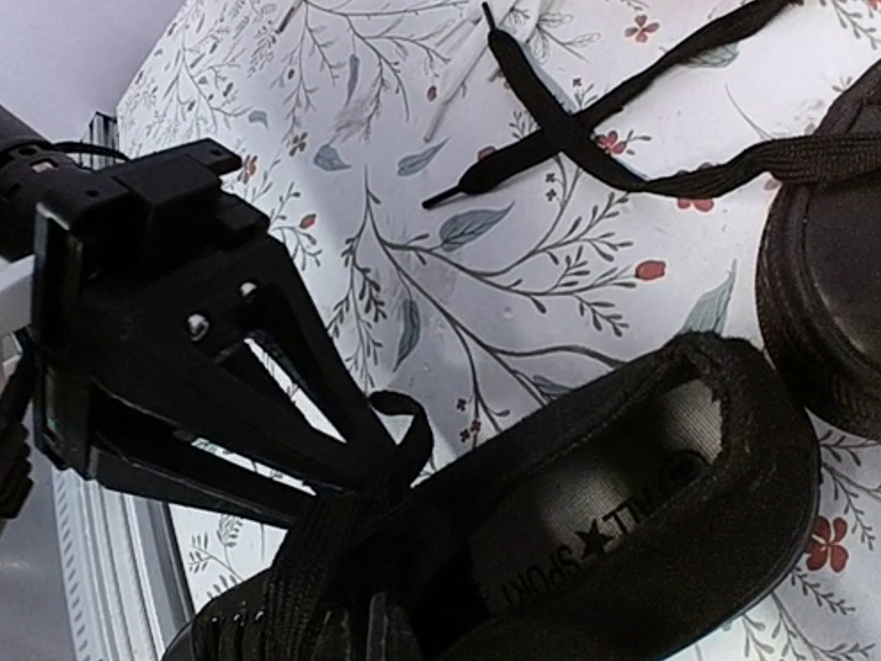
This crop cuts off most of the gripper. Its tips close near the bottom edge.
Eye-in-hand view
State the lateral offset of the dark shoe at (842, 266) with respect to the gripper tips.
Right 89 millimeters
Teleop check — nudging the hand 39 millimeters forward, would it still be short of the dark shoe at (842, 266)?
No
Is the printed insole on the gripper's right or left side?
Right
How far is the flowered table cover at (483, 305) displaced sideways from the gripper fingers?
Right 40 millimeters
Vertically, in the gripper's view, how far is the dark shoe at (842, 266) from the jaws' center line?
Up 59 millimeters
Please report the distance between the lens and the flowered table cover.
202 millimeters
